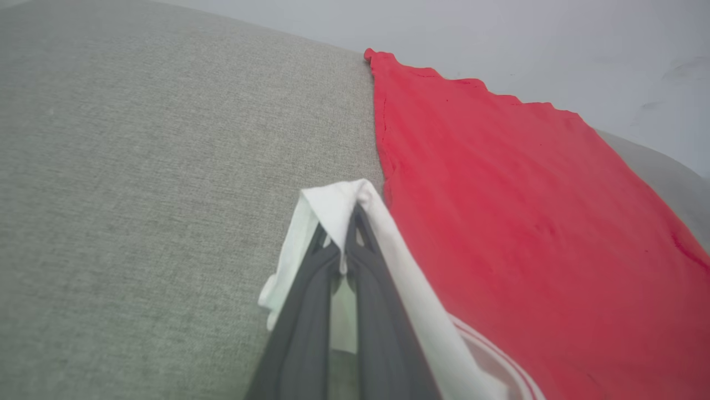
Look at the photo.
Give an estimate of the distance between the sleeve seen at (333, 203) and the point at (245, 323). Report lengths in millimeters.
79 mm
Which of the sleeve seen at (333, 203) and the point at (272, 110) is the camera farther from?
The point at (272, 110)
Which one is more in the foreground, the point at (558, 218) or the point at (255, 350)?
The point at (255, 350)
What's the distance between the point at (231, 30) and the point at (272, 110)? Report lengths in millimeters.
168 mm
